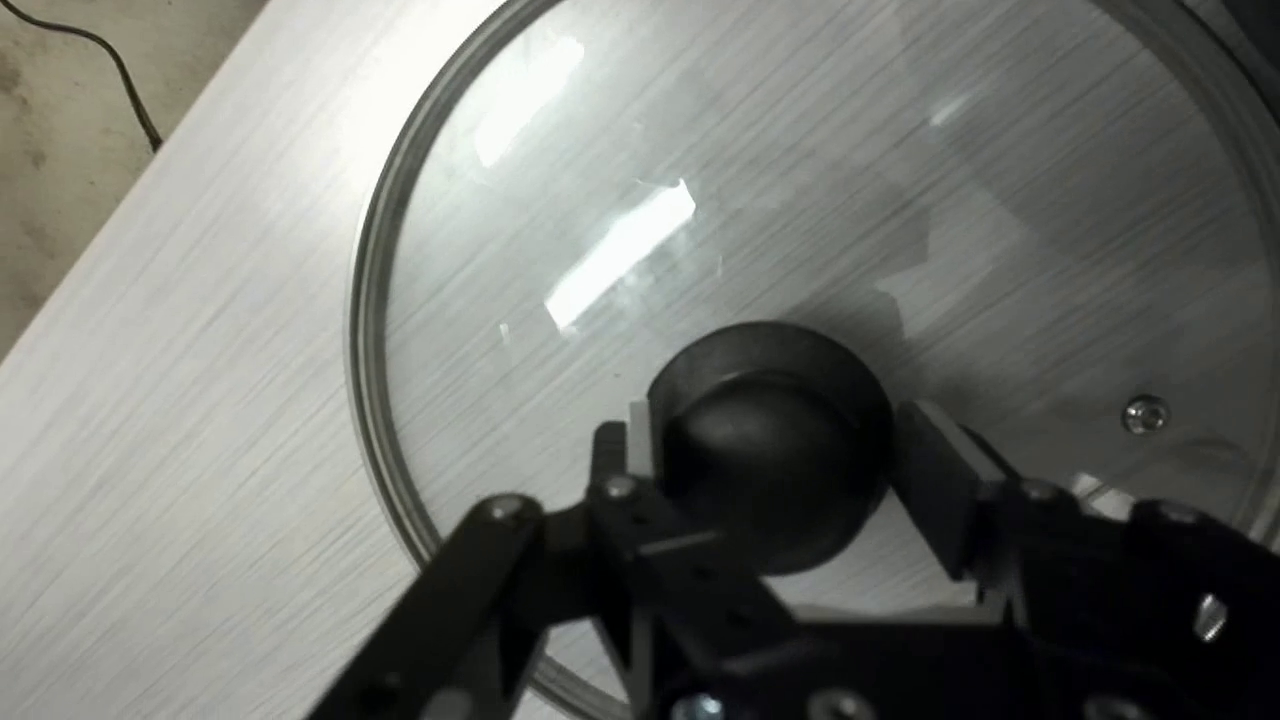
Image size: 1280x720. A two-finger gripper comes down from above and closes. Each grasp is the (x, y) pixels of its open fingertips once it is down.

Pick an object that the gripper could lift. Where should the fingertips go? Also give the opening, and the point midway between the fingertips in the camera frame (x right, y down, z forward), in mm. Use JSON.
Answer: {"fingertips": [[325, 362], [418, 371]], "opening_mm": 31, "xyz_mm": [-84, 1, 226]}

